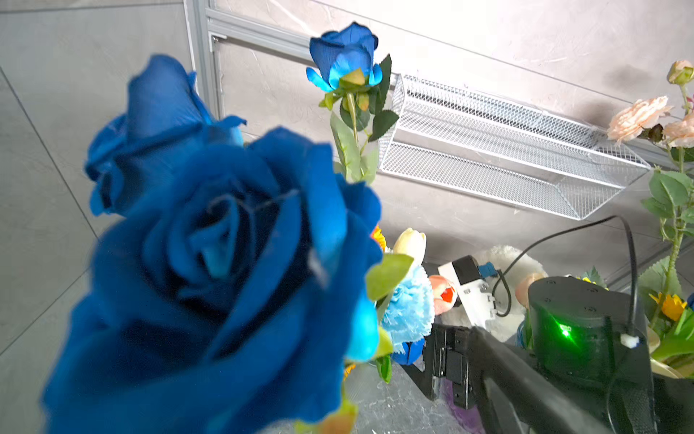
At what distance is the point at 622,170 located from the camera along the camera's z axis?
429mm

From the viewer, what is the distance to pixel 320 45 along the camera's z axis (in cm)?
21.3

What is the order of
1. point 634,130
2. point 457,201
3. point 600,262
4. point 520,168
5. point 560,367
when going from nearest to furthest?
point 560,367 < point 634,130 < point 520,168 < point 457,201 < point 600,262

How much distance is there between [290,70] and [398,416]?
0.620m

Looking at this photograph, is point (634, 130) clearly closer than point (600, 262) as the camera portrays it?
Yes

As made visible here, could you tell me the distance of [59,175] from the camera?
26.3cm

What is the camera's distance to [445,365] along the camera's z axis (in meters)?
0.255

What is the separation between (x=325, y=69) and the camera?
217mm

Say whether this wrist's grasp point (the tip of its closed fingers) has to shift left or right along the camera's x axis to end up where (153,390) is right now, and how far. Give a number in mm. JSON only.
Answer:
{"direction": "left", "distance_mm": 40}

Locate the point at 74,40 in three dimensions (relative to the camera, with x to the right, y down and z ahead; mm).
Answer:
(-282, -161, 250)

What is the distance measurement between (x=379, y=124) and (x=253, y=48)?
354 mm

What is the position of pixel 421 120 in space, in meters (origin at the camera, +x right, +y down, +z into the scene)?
(0.131, -0.144, 0.428)

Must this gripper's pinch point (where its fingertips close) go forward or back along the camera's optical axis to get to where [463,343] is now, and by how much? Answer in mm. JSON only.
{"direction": "forward", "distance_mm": 158}

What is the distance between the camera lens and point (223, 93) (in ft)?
1.630

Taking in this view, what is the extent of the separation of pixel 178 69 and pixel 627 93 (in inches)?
27.71

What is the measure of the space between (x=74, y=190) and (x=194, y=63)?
27.4 centimetres

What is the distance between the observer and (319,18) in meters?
0.413

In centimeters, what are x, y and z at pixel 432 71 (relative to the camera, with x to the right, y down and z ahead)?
(15.9, -23.7, 45.0)

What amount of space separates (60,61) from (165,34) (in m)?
0.162

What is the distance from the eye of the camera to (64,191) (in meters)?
0.270

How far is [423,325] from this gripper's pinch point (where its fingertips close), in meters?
0.098

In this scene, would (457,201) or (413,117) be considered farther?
(457,201)

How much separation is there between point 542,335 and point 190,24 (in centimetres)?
60.9

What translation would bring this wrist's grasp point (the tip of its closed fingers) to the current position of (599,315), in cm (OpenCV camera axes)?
(19.3, 2.7, 9.0)

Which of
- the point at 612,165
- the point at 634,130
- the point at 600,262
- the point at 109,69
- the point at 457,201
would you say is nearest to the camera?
the point at 109,69

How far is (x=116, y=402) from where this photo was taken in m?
0.050

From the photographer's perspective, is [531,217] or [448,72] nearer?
[448,72]
